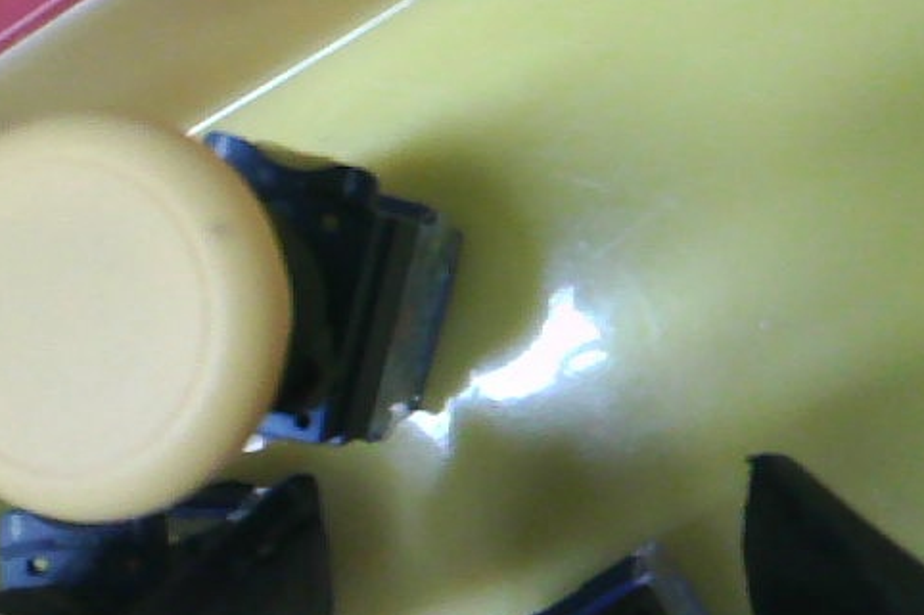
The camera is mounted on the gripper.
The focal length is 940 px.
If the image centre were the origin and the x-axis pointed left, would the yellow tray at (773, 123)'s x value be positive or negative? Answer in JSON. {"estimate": "negative"}
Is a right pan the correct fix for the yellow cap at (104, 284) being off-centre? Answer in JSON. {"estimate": "no"}
